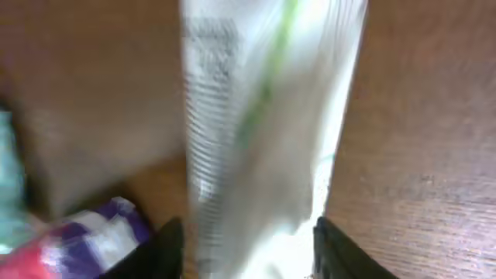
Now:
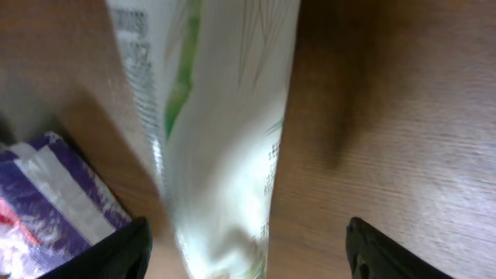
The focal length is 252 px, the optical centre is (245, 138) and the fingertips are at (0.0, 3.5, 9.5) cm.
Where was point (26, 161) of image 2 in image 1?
[98, 236]
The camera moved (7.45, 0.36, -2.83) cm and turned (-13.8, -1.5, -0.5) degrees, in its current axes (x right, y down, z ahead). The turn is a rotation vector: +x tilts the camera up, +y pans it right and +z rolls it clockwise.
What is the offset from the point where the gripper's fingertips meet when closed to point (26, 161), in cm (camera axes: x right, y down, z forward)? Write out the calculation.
In image 1: (98, 236)
Lens distortion: small
With the camera's turn undone = (98, 236) rotated by (13.8, 1.5, 0.5) degrees = (115, 169)
Shift in x = 115 - 26 = 89 px
Pixels from centre = 115 - 245 = -130 px
Depth = (focal length * move right - pixels from centre * move ahead) / shift = (252 * 7.45 - (-130) * (-2.83)) / 89 = (1877.4 - 367.9) / 89 = 1509.5 / 89 = 17.0 cm
Right of the camera ~ -15.0 cm
Down from the camera ~ 1.6 cm
Offset = (right, down, depth) - fingertips = (-15.0, 1.6, 17.0) - (0.0, 3.5, 9.5) = (-15.0, -1.9, 7.5) cm
Between the fingers? no
